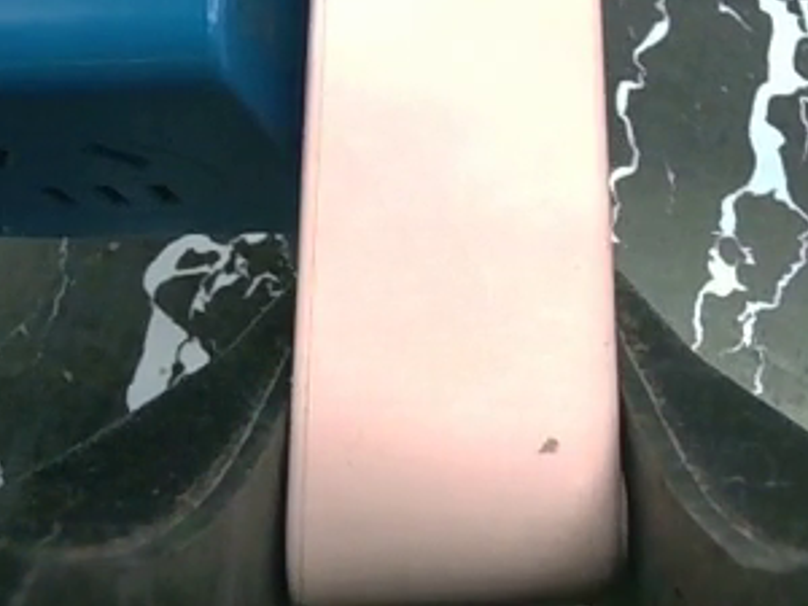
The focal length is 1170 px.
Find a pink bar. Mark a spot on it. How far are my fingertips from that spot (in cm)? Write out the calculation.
Where the fingertips would meet: at (461, 288), depth ≈ 14.9 cm
Pink bar: at (453, 389), depth ≈ 9.5 cm
Ahead = object depth − fingertip depth = 9.5 − 14.9 = -5.4 cm
Right of the fingertips ≈ 0.0 cm
Down from the fingertips ≈ 0.1 cm
Straight-line distance = √(ahead² + right² + down²) = √((-5.4)² + 0.0² + 0.1²) = 5.4 cm
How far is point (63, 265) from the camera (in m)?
0.296
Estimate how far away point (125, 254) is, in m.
0.296
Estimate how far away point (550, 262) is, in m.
0.099
